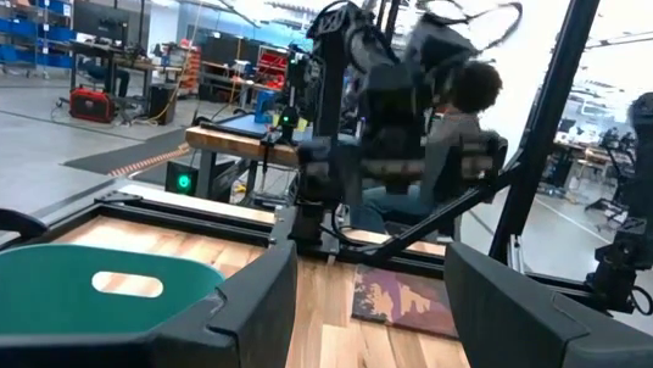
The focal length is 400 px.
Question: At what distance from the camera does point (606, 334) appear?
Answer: 0.058 meters.

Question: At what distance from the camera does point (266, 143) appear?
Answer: 1.688 meters.

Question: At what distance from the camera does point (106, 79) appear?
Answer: 4.993 meters.

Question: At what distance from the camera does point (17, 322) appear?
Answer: 0.347 meters.

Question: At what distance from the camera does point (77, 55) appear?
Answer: 4.950 meters.

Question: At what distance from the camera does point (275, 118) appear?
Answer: 2.161 meters.

